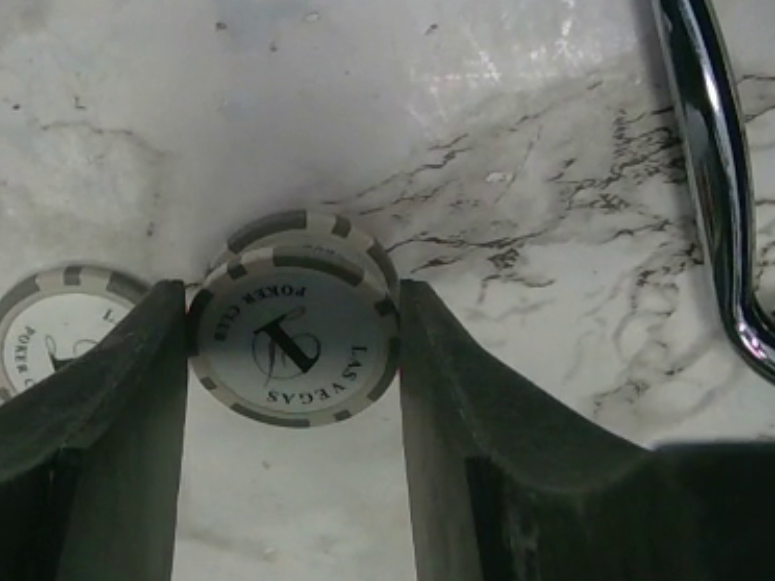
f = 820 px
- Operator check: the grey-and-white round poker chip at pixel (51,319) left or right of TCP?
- left
